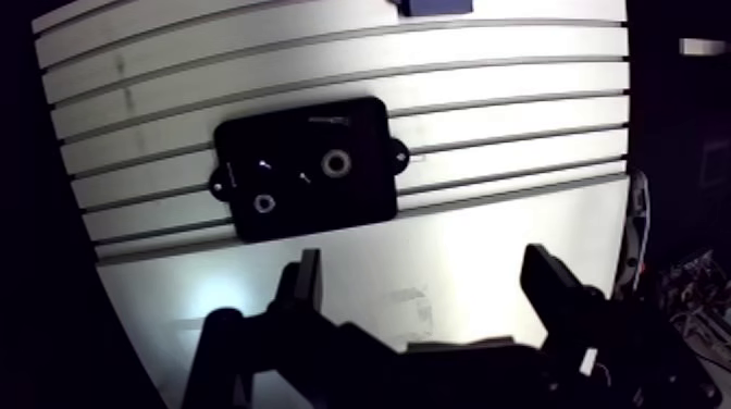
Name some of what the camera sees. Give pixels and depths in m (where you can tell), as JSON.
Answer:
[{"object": "smaller ring", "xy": [263, 203]}, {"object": "bearing", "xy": [335, 164], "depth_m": 0.487}, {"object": "black tray", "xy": [359, 201], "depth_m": 0.505}]

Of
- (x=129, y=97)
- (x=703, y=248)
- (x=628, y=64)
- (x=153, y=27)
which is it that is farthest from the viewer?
(x=703, y=248)

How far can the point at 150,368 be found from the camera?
1.918 ft

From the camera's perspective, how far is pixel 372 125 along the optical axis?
0.472 m

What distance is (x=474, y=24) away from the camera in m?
0.452

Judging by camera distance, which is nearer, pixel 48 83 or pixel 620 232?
pixel 48 83

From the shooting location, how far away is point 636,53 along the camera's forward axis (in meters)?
1.371

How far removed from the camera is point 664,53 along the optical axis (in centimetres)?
138.0

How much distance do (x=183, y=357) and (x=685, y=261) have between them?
2462 millimetres

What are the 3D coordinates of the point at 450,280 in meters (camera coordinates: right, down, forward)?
(0.142, 0.100, 0.571)

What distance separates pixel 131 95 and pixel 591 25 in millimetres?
601

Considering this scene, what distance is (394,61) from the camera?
459 mm

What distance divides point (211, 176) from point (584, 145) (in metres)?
0.501

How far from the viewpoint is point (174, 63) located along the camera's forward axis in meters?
0.435

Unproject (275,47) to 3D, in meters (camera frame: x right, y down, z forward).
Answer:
(-0.084, -0.184, 0.445)

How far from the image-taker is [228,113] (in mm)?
465

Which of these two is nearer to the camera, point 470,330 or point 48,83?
point 48,83

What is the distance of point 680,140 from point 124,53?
7.216 feet
